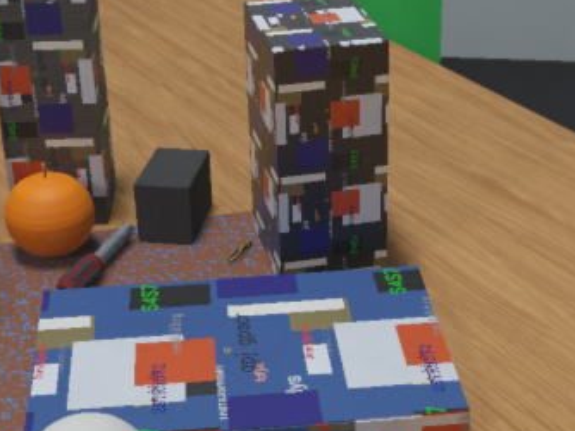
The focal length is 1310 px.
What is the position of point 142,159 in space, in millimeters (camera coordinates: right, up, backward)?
(-116, 44, -1057)

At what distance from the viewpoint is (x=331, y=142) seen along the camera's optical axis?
0.824 metres

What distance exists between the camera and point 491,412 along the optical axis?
0.736 m

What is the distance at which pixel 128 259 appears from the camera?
90.9cm

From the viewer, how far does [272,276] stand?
2.769 feet

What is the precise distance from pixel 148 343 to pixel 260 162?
16.7 centimetres

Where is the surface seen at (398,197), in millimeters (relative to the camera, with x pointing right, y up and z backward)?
(84, 14, -985)

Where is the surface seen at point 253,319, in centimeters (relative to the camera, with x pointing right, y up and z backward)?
(-2.0, -6.3, -79.7)

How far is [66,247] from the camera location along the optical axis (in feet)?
2.939

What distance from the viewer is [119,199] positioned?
3.260 feet

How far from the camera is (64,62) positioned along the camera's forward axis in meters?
0.900

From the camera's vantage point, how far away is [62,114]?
0.917 meters

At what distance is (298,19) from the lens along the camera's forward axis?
83.9cm
